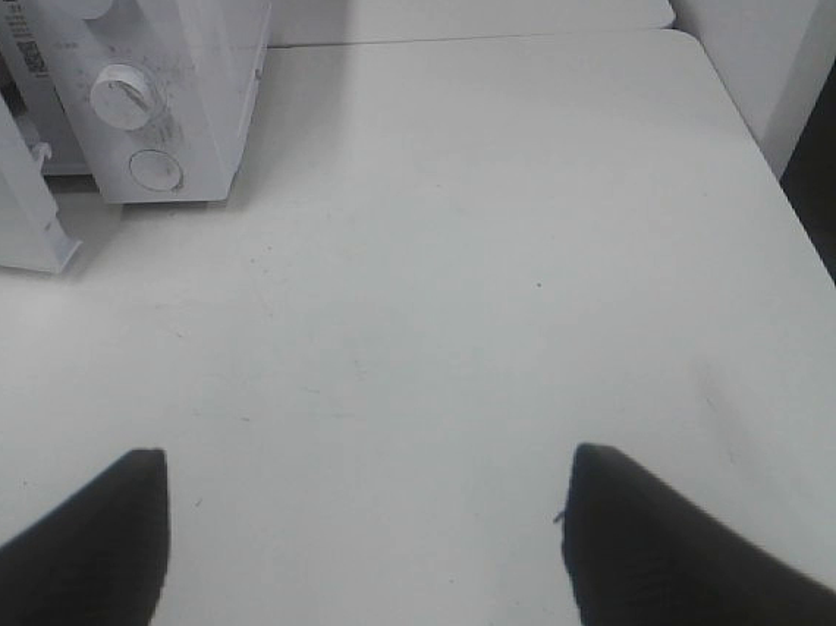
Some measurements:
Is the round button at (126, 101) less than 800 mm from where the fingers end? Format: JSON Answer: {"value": true}
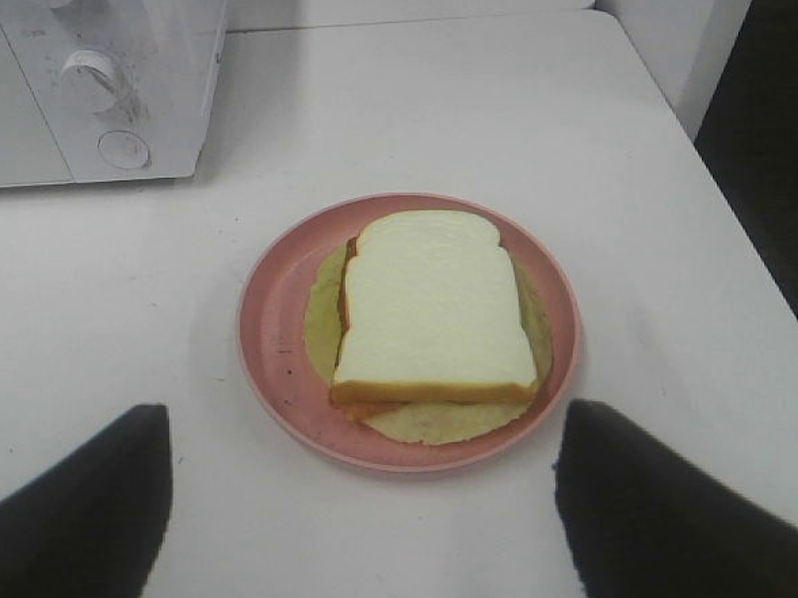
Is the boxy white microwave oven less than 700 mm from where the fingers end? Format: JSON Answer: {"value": true}
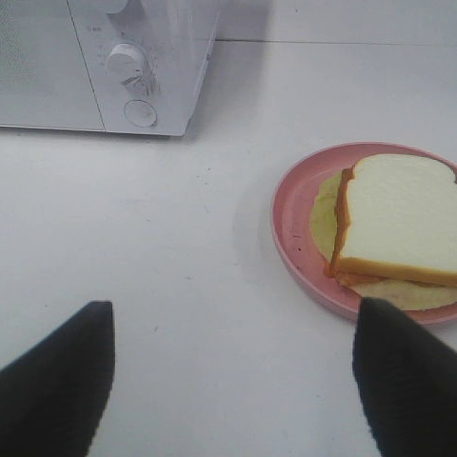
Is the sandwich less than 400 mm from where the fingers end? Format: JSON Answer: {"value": true}
